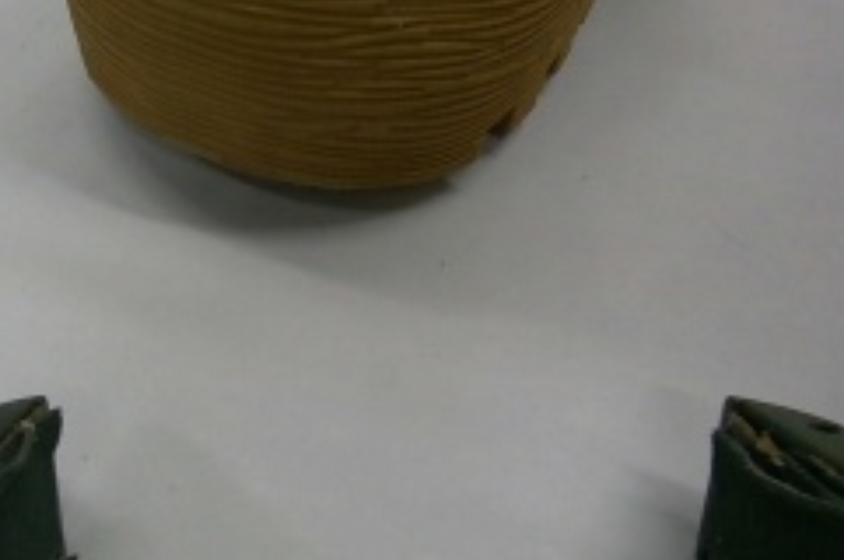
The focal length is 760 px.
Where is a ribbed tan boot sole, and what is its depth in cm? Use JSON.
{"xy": [327, 61], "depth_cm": 10.1}
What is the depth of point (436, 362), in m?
0.115
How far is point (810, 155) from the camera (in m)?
0.136
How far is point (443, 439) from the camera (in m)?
0.109
